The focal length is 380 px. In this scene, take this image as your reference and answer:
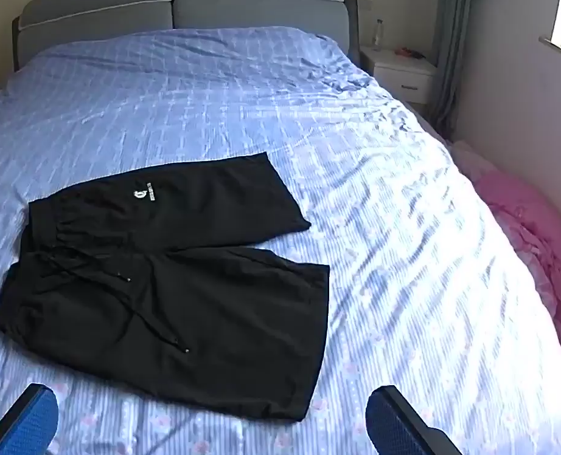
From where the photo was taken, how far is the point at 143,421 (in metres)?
0.415

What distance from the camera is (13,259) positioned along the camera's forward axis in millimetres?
577

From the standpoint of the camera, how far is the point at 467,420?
1.476 ft

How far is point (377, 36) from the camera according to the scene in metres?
2.118

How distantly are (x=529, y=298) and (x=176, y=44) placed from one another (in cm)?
158.8

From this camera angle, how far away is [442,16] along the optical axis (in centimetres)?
186.2

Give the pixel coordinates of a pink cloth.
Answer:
(547, 260)

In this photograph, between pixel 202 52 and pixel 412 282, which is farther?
pixel 202 52

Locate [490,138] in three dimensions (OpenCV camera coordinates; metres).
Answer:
(1.149, -0.503, 1.774)

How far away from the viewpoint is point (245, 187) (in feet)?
2.511

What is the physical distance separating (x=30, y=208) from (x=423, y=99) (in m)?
2.158

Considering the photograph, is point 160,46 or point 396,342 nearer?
point 396,342

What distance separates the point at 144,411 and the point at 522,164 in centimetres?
186.2

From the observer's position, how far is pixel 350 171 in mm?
864

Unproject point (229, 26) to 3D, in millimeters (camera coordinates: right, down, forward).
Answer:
(-209, -1024, 1696)

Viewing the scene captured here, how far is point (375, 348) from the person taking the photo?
0.521 metres

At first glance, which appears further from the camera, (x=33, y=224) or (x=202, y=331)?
(x=33, y=224)

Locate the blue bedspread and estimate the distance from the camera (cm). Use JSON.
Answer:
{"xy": [389, 236], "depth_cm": 70.6}

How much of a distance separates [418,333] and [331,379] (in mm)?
165
